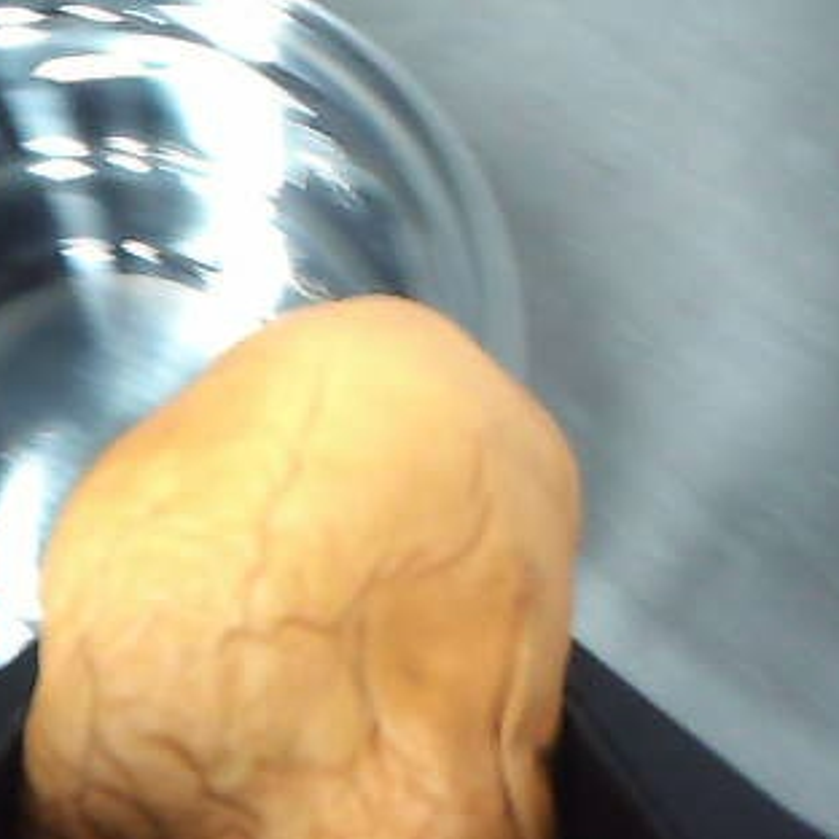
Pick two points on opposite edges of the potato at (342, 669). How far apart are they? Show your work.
Real span ≈ 4.1 cm
Edges: (40, 654), (564, 681)
Apparent span = √((564 − 40)² + (681 − 654)²) = 525 px
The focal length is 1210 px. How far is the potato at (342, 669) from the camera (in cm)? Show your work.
Distance = focal length × real span ÷ apparent span = 1210 × 4.1 ÷ 525 = 9.4 cm
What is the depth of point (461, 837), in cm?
8.6
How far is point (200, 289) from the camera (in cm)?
41.4
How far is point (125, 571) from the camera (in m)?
0.091
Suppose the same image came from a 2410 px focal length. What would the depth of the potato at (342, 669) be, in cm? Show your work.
Distance = focal length × real span ÷ apparent span = 2410 × 4.1 ÷ 525 = 18.8 cm
